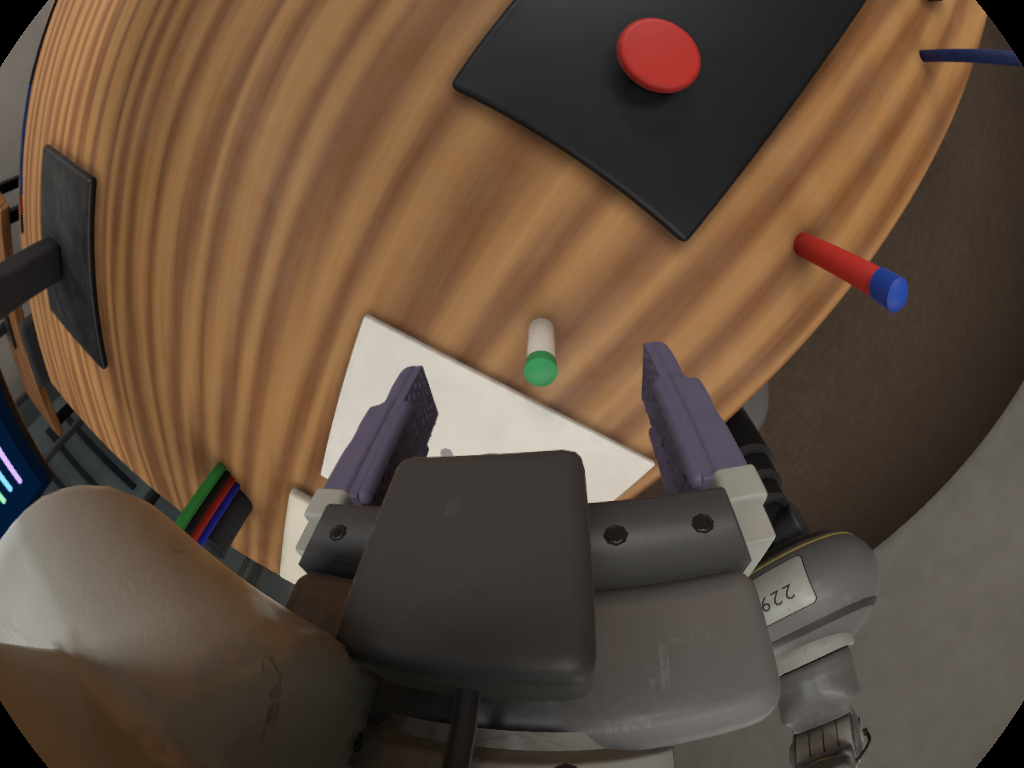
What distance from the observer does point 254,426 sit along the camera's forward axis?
1.278 feet

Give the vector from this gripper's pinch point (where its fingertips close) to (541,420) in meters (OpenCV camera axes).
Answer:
(0.018, 0.035, 0.174)

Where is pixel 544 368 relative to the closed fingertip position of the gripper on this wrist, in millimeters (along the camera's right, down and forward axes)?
(11, -8, 73)

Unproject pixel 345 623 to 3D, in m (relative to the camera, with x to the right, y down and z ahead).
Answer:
(-0.020, 0.029, 0.034)

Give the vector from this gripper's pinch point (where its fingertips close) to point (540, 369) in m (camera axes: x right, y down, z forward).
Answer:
(0.009, -0.008, 0.074)

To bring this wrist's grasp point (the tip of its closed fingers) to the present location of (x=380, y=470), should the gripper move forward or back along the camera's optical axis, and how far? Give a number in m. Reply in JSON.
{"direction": "back", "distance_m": 0.051}

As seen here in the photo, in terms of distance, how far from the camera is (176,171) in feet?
0.685

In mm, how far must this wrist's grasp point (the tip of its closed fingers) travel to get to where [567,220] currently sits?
145

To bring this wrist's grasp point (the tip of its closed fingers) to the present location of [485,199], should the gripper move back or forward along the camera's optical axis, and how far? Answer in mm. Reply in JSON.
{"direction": "forward", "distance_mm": 78}

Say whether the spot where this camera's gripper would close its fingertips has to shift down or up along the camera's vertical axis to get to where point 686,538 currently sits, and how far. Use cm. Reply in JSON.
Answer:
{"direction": "down", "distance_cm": 3.1}

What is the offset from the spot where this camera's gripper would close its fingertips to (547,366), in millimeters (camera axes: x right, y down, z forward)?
(13, -10, 73)

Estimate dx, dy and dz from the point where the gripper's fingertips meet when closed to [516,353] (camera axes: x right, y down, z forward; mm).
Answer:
(-6, -24, 146)

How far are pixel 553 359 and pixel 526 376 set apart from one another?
0.068 ft

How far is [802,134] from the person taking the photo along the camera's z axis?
0.559ft

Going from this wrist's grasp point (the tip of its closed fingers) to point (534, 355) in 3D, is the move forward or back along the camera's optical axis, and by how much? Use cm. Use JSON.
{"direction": "forward", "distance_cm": 7.6}

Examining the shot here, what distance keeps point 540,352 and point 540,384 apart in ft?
0.070

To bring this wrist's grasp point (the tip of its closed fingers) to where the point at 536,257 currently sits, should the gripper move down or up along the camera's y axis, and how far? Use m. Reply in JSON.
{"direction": "up", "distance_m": 0.092}

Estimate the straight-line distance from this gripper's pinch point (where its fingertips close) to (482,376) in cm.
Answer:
15.8

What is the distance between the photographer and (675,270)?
25.2 cm

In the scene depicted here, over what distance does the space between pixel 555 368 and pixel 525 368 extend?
0.019 m
